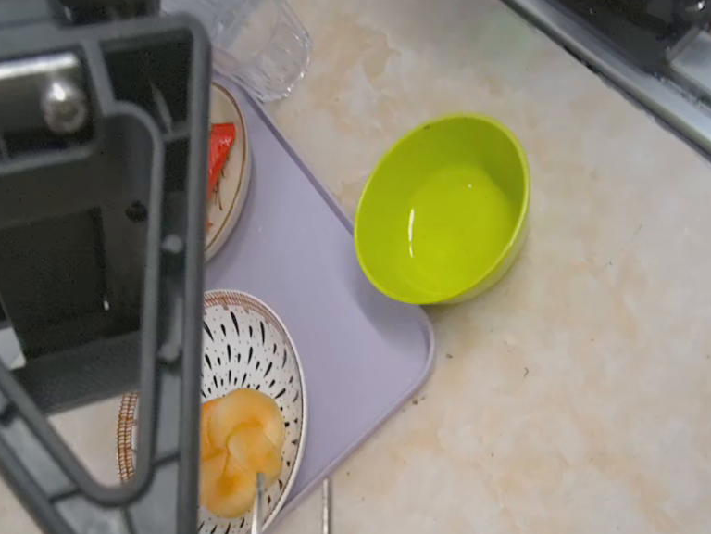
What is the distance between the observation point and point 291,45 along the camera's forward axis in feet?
1.793

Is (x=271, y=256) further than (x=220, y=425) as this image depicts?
Yes

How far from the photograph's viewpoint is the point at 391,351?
0.440m

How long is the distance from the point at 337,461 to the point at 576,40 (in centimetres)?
29.4

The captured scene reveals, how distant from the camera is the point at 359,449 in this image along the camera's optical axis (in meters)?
0.432

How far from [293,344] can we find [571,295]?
0.642ft

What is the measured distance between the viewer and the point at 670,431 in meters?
0.352

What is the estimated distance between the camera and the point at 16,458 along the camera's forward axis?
2.97 inches

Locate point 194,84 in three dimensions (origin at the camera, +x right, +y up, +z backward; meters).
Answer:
(-0.026, 0.026, -0.102)

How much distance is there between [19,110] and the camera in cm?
9.3

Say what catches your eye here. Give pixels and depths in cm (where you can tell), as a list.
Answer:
- patterned plate [277, 353]: 47.3 cm
- clear glass [265, 35]
- lilac mat [370, 353]: 44.7 cm

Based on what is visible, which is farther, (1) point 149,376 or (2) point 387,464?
(2) point 387,464

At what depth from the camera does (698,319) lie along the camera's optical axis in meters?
0.365

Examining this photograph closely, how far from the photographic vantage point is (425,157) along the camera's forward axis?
44.1 centimetres

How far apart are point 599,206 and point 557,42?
114 mm

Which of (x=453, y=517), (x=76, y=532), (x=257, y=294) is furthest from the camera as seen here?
(x=257, y=294)

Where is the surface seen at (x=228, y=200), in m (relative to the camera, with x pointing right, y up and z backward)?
(-0.108, 0.048, -0.528)
